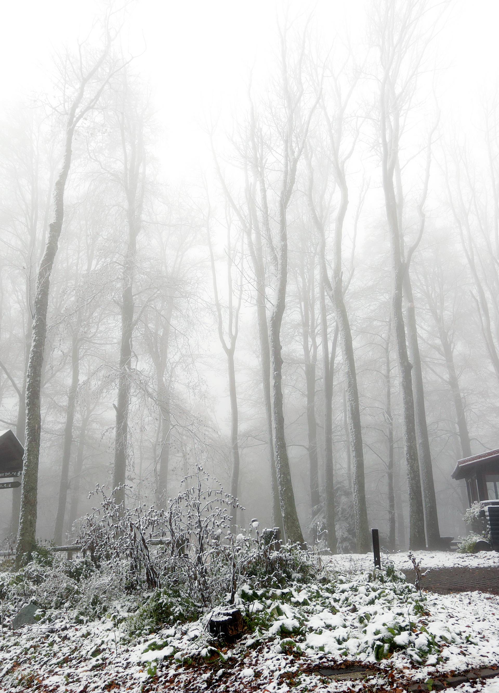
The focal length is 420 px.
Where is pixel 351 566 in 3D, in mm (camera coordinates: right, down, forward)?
(1874, 4052, 7727)

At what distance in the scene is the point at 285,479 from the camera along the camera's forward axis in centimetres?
889

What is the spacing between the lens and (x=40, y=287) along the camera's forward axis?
8836 mm

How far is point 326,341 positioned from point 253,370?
8446 mm

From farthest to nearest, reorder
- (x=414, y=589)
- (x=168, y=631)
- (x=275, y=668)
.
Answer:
(x=414, y=589), (x=168, y=631), (x=275, y=668)

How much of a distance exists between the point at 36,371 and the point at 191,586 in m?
5.45

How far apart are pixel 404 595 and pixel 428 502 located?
831 centimetres

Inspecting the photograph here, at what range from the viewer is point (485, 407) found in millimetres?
20047

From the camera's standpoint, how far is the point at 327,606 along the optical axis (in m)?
4.59

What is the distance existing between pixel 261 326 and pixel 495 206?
38.5 ft

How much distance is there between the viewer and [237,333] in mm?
19016

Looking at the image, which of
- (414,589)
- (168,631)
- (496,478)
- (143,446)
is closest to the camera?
(168,631)

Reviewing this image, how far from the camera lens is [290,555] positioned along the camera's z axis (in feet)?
19.0

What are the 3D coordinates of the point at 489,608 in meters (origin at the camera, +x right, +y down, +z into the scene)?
(2.84, 3.10, 4.97)

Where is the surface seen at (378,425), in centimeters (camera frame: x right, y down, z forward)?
(639, 390, 2083)

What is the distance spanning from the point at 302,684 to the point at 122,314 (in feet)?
36.4

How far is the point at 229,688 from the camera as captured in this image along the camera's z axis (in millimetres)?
3336

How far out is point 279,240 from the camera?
35.9ft

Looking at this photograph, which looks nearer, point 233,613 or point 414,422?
point 233,613

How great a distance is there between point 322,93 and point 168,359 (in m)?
9.84

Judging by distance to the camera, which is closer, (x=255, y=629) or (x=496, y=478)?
(x=255, y=629)

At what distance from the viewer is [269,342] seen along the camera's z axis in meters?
13.7
